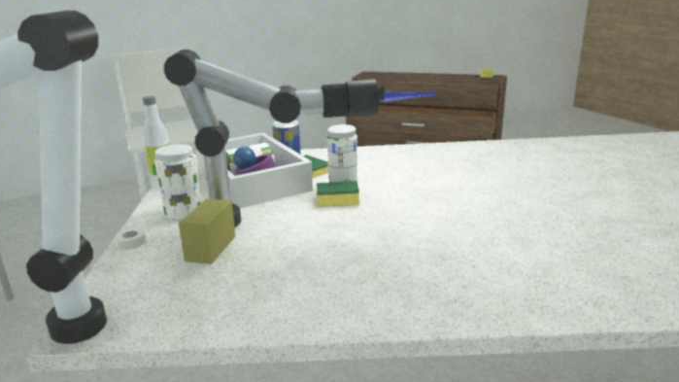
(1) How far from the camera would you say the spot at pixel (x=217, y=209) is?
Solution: 1.018 meters
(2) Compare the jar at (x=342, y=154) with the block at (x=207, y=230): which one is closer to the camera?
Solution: the block
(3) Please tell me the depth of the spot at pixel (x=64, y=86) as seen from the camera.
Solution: 0.646 meters
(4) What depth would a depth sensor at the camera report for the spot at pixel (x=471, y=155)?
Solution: 1.509 meters
